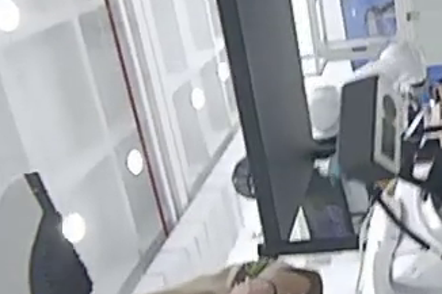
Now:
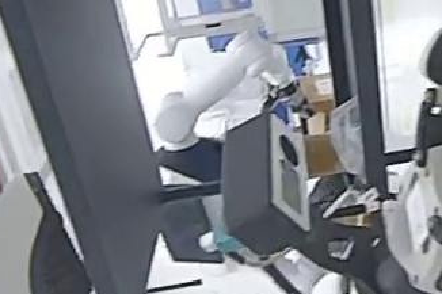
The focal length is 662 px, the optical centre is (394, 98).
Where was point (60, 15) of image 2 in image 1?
out of view
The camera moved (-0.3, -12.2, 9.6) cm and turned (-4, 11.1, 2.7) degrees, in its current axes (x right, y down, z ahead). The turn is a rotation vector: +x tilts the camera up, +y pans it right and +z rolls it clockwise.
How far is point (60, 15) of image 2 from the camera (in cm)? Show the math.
Match in image 1: out of view, so can't triangulate
Estimated depth ≈ 70.1 cm
